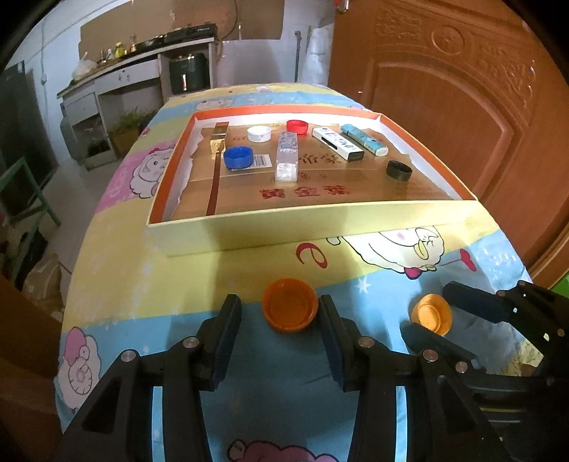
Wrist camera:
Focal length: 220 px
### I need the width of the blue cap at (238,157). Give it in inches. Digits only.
1

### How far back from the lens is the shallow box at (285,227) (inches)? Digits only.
6

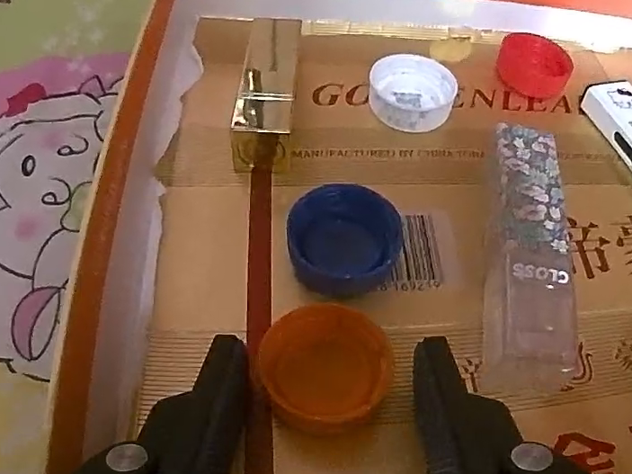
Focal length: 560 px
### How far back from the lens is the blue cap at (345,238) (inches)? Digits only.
6

